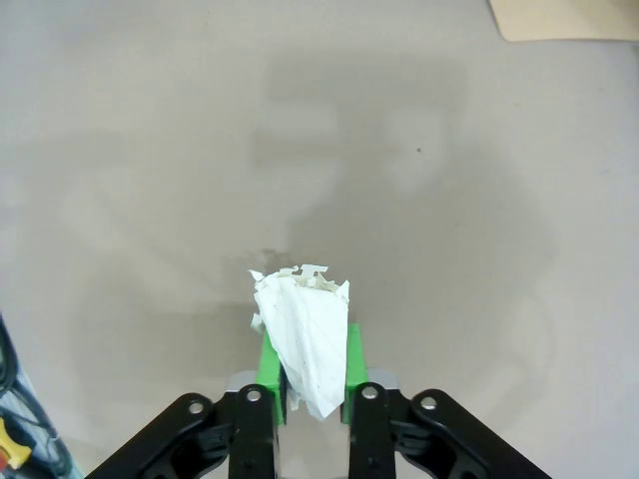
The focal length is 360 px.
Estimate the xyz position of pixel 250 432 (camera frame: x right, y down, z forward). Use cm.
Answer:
(-1.7, 4.7, 8.2)

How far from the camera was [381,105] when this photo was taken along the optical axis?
0.13 metres

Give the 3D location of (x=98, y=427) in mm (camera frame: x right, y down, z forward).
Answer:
(-152, 124, 194)

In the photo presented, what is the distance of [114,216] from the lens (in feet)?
0.51

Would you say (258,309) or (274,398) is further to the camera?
(258,309)

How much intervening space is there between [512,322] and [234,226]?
135 millimetres

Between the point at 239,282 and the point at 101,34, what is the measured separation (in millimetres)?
142

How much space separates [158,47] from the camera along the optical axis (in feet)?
0.44

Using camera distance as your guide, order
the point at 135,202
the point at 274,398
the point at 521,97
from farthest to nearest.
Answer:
the point at 135,202
the point at 521,97
the point at 274,398

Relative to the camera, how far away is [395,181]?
0.14 meters

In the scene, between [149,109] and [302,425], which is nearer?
[149,109]

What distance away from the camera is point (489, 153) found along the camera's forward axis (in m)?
0.14

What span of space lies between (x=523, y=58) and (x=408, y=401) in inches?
5.59

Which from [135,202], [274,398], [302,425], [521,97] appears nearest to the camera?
[274,398]

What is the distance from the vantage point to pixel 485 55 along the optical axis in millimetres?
125

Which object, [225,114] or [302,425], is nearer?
[225,114]

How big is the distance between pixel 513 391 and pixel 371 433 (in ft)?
0.40

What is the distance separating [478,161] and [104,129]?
0.553ft

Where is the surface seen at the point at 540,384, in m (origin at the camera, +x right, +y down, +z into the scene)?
(0.119, 0.074, 0.160)

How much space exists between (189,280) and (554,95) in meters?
0.18

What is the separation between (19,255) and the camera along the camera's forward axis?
167 millimetres

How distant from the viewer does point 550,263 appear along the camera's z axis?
0.14 m

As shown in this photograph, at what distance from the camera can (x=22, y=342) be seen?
0.18 meters
